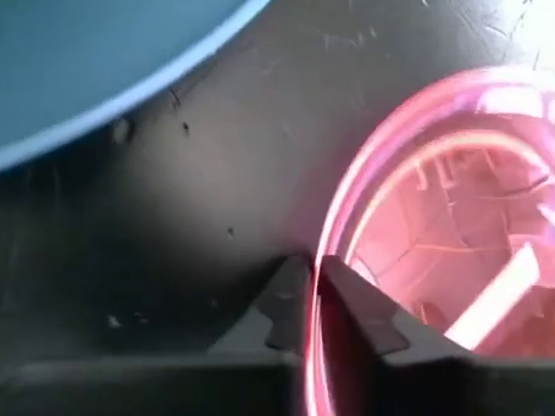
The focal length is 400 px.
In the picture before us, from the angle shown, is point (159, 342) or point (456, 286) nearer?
point (159, 342)

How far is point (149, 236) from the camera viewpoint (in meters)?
0.092

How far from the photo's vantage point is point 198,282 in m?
0.096

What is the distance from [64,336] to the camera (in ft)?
0.283

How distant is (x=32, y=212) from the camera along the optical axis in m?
0.082

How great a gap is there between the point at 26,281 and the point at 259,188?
2.19 inches

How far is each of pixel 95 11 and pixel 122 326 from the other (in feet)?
0.223

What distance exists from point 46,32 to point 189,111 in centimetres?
3.2

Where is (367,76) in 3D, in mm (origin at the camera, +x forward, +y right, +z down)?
(111, 25, -37)

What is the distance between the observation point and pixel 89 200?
0.281 ft

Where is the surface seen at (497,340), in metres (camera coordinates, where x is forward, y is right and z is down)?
(0.134, 0.075, 0.046)

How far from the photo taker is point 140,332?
0.299ft

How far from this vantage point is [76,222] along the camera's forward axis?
8.5 centimetres

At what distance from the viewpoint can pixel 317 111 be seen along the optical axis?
4.14 inches

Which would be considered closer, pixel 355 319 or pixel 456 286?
pixel 355 319

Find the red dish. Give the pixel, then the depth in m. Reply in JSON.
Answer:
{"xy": [473, 237], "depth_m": 0.129}

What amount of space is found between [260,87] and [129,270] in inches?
2.12

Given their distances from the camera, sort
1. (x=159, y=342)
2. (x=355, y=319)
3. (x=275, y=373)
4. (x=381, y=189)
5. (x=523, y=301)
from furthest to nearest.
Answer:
1. (x=523, y=301)
2. (x=381, y=189)
3. (x=159, y=342)
4. (x=355, y=319)
5. (x=275, y=373)
